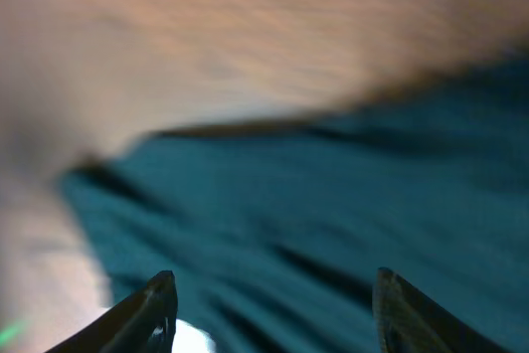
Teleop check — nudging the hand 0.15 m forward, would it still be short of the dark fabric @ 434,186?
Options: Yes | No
No
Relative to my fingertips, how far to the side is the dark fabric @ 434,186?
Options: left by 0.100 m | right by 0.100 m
right by 0.100 m
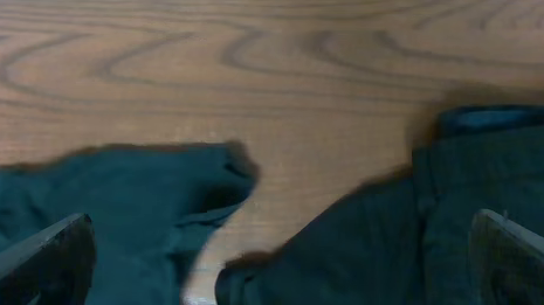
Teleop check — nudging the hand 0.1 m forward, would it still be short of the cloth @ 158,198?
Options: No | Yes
Yes
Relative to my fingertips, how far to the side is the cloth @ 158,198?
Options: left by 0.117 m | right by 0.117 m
left by 0.117 m
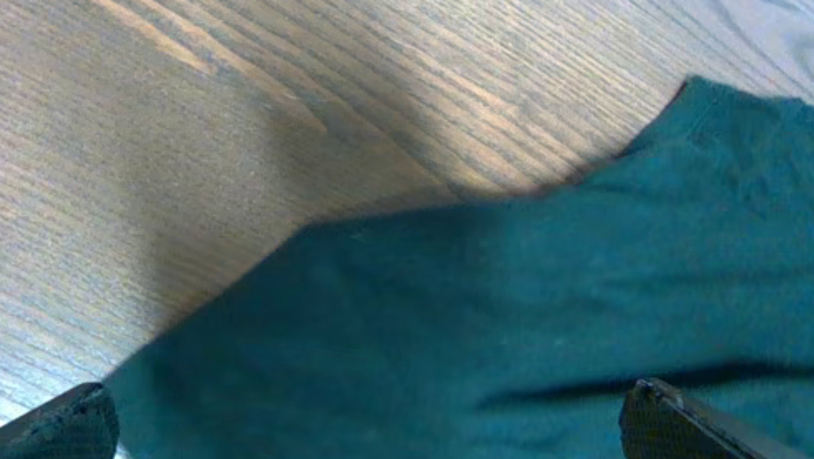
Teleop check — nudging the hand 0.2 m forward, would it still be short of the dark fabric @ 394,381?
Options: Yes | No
No
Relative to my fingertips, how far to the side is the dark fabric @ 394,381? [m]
Right by 0.011 m
